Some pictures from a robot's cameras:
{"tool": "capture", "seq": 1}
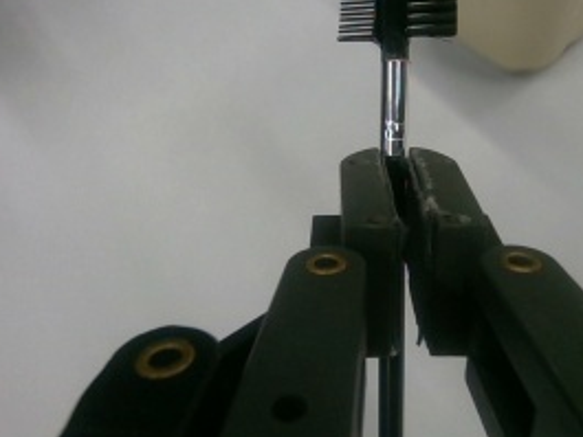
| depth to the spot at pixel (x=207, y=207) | 0.235 metres |
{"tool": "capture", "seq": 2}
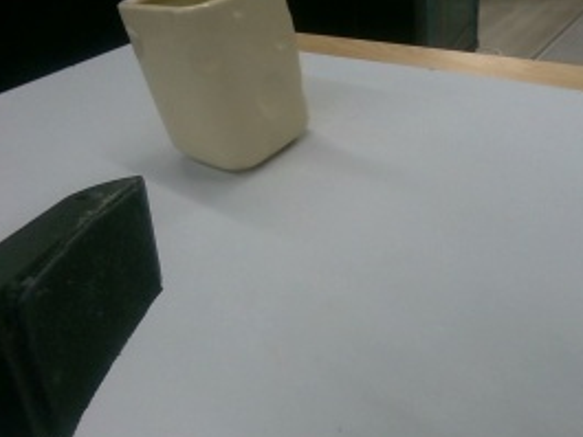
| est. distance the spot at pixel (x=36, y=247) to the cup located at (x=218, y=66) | 0.228 metres |
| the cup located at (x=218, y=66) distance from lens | 0.279 metres |
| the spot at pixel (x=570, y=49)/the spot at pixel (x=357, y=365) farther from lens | the spot at pixel (x=570, y=49) |
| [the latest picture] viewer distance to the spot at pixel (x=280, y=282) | 0.235 metres |
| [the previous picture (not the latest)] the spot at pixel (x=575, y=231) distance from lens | 0.180 metres |
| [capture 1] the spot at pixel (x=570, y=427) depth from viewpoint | 0.047 metres |
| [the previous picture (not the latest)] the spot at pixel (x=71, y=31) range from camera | 0.317 metres |
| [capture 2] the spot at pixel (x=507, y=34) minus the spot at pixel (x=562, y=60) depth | 0.366 metres |
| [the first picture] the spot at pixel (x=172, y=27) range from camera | 0.295 metres |
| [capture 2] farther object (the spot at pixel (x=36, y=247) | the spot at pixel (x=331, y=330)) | the spot at pixel (x=331, y=330) |
